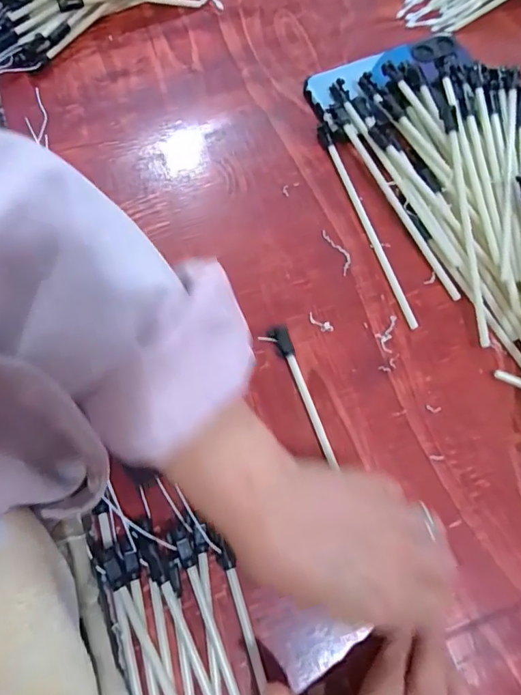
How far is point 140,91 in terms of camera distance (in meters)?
0.419

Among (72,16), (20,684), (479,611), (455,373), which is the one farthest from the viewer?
(72,16)

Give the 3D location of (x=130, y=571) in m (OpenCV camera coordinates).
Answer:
(-0.083, 0.136, 0.301)

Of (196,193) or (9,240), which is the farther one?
(196,193)

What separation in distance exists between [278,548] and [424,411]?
0.166 m

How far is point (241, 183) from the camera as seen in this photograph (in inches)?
15.88

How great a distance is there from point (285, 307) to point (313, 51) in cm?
28.3

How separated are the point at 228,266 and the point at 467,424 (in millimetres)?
211

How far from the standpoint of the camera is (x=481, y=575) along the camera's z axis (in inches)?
13.03

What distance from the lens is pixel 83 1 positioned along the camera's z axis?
1.351 feet

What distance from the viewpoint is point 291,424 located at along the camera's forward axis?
358 millimetres

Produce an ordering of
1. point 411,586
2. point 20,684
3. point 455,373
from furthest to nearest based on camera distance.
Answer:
1. point 455,373
2. point 411,586
3. point 20,684

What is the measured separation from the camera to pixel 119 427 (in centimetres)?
22.0

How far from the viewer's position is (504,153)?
1.284 ft

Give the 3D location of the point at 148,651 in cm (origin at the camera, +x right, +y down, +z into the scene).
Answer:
(-6.9, 17.6, 29.3)

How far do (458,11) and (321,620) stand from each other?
568 millimetres

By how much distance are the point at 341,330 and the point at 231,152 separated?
0.195m

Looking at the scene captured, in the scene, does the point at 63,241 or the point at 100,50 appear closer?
the point at 63,241

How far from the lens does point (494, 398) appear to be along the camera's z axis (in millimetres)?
365

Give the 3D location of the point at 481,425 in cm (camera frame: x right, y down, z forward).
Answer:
(15.4, 5.1, 36.0)

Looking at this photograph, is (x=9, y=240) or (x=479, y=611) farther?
(x=479, y=611)

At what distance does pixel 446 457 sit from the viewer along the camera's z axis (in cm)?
35.2

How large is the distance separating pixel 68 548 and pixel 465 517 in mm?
255
